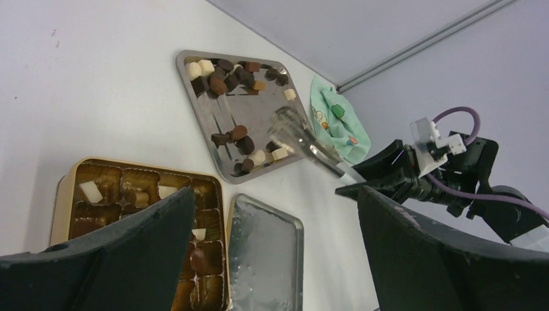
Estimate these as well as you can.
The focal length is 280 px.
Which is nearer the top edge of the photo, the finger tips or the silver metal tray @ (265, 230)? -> the finger tips
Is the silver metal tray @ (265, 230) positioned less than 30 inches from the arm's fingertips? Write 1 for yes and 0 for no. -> 1
